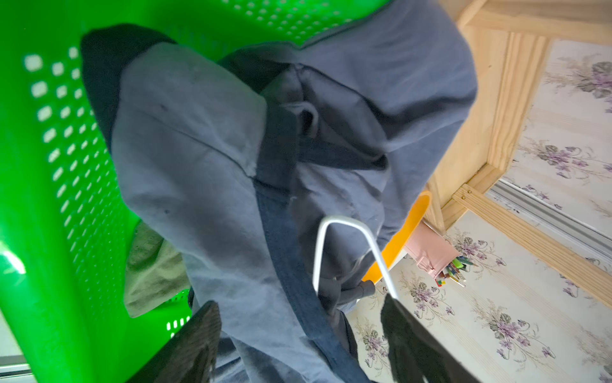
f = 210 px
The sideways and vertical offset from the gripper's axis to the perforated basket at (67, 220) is 10cm left and 4cm up.
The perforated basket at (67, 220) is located 11cm from the end effector's fingertips.
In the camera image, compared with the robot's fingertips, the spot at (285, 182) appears higher.
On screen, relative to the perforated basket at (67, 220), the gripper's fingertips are lower.
